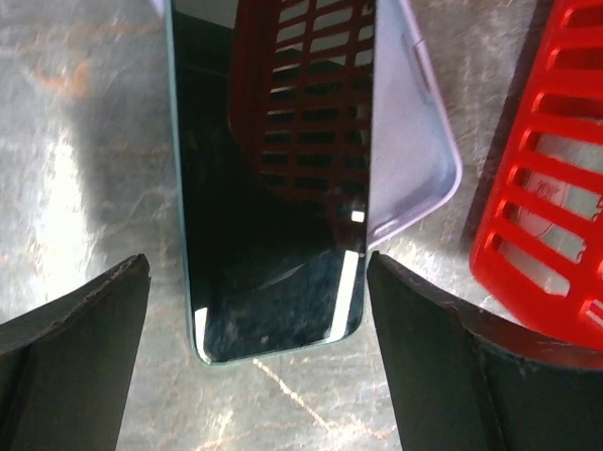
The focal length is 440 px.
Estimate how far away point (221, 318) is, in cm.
16.1
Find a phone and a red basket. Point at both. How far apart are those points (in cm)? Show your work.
Phone: pixel (271, 24), depth ~ 13.9 cm
Red basket: pixel (300, 92), depth ~ 14.6 cm
Offset in the image plane ~ 2.2 cm
Depth offset = 14.6 - 13.9 = 0.7 cm
Distance = sqrt(offset in the image plane**2 + depth offset**2) = sqrt(2.2**2 + 0.7**2) = 2.3 cm
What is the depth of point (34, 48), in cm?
14.0
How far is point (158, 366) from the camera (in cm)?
18.7
